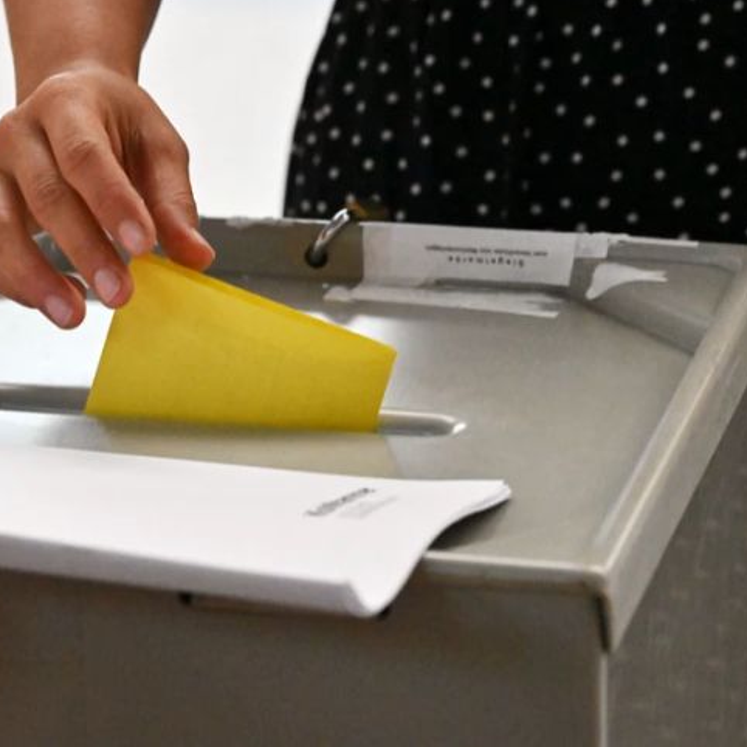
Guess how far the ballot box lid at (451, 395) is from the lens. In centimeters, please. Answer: Depth: 127.6 centimeters.
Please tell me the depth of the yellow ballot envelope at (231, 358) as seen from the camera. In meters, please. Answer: 1.245 meters, roughly.
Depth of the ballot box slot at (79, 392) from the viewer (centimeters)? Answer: I'd estimate 130.2 centimeters.
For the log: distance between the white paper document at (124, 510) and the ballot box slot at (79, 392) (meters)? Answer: Around 0.175 meters, point to point.
